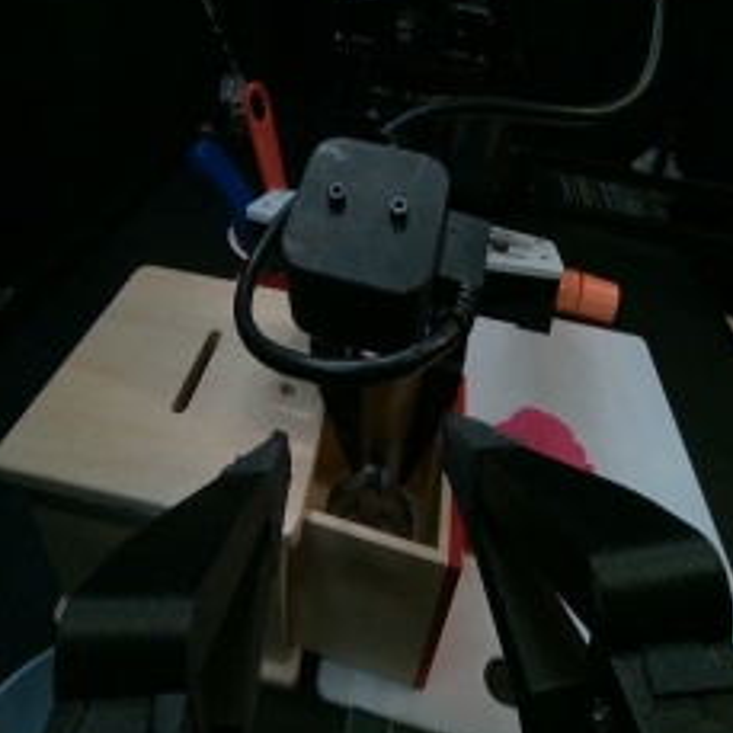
What is the Euclidean distance between the wooden box @ <174, 372> and pixel <606, 660>? Reply in plain English.
Looks like 24.3cm.
Which is nearer in depth, pixel <132, 308> or pixel <606, 660>? Reply in plain English.
Pixel <606, 660>, it seems.
If I'm looking through this camera, how far away is the wooden box @ <174, 372>? Reply in plain English.
That's 26.9cm.
